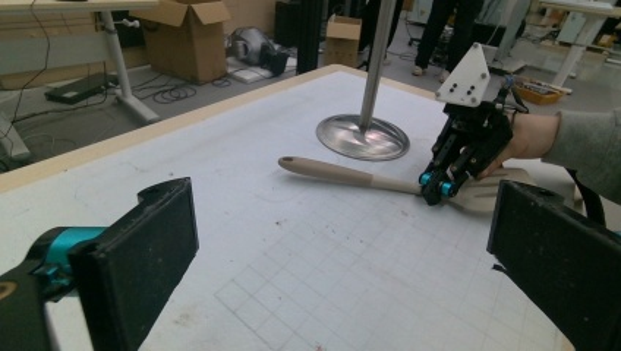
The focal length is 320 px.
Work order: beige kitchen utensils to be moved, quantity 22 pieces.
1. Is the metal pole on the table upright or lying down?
The metal pole is standing upright.
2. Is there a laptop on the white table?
No, there is no laptop on the table.
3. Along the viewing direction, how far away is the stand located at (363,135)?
The stand located at (363,135) sits about 19.5 inches away.
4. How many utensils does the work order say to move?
22 pieces
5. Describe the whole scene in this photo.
A white table with a faint grid drawn on it holds a beige utensil and a metal pole on a round base. A person's hand is at the right beside a black gripper device with teal parts, and the dark jaws of the camera's own gripper show at the sides. Behind the table are cardboard boxes, cables and people's legs in a cluttered room.
